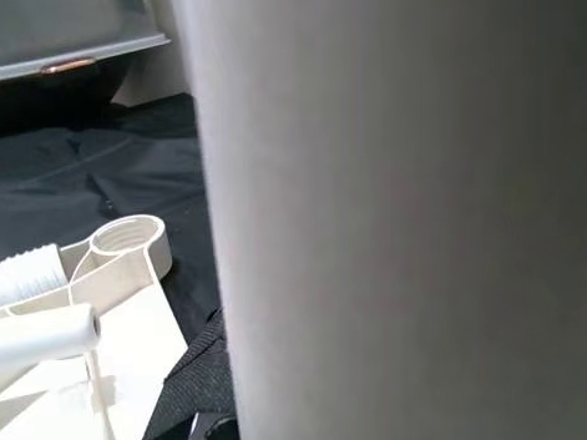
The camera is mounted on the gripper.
(1) Compute the depth difference, the spot at pixel column 50, row 170 minus the spot at pixel column 378, row 400.
A) 328 millimetres
B) 211 millimetres
C) 511 millimetres
Solution: C
(2) How far do you reckon the spot at pixel column 226, row 400 is from the spot at pixel column 423, row 102?
A) 46 millimetres
B) 68 millimetres
Solution: A
(3) How far off is the spot at pixel column 403, row 329 from the spot at pixel column 378, row 400?
Solution: 9 millimetres
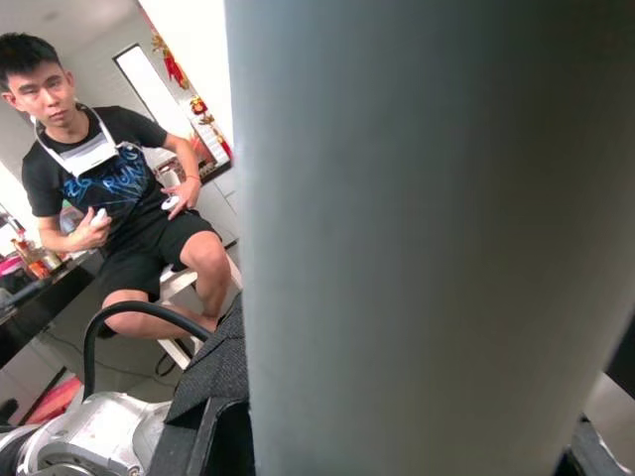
(4) Compute the depth difference, the spot at pixel column 33, row 446 minus the spot at pixel column 398, row 426.
A) 195 millimetres
B) 371 millimetres
Solution: A
(5) How far do you reckon the spot at pixel column 184, row 389 is from the spot at pixel column 33, row 446?
A) 548 millimetres
B) 257 millimetres
Solution: B
(6) How far off is the spot at pixel column 198, row 448 from the spot at pixel column 398, row 426?
A) 30 millimetres
B) 45 millimetres
Solution: A
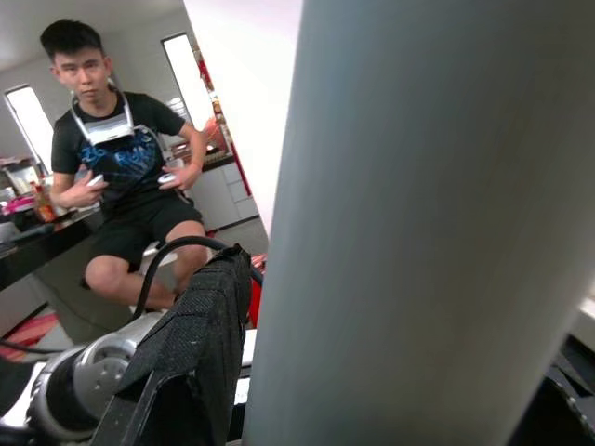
(7) How far do you reckon the spot at pixel column 579, row 185 is from the spot at pixel column 201, row 312?
A) 63 millimetres
B) 313 millimetres
C) 183 millimetres
D) 107 millimetres
Solution: A
(8) How far off is the spot at pixel column 186, row 314 from the spot at pixel column 457, row 189?
A) 33 millimetres
B) 20 millimetres
C) 54 millimetres
Solution: C
